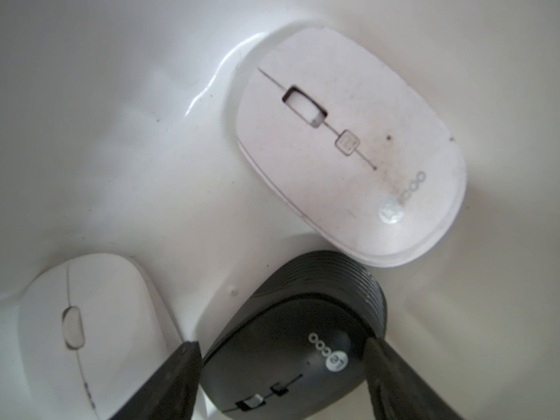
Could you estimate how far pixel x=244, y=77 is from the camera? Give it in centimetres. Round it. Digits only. 10
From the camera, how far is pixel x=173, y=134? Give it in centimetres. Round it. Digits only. 10
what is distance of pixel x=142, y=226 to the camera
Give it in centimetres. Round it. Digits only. 11
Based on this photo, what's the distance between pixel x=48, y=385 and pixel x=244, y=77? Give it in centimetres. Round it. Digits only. 14
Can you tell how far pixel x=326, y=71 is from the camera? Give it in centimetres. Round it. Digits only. 9
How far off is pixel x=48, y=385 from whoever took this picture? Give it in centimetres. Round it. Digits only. 9
